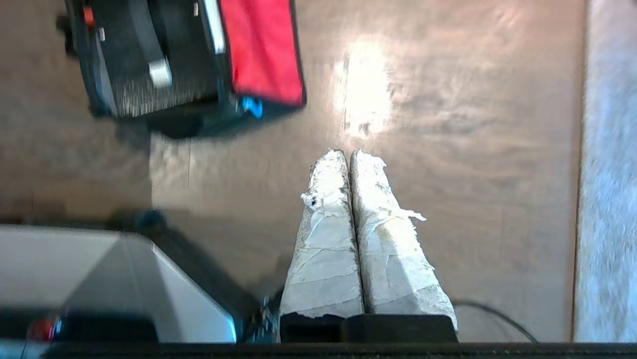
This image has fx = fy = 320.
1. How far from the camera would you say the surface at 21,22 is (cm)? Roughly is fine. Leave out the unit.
60
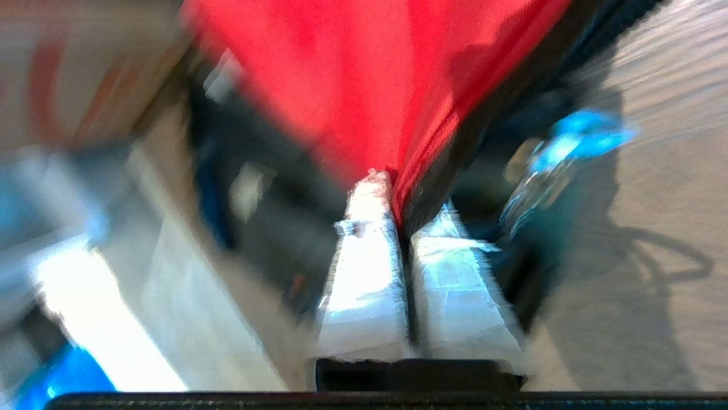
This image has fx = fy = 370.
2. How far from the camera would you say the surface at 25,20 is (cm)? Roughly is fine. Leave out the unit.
30
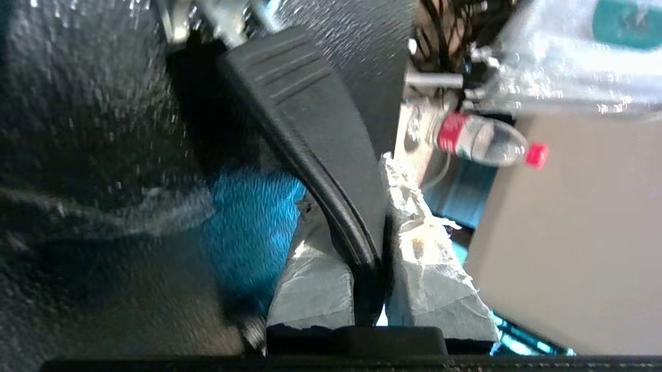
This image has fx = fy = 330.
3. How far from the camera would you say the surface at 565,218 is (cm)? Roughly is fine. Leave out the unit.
52
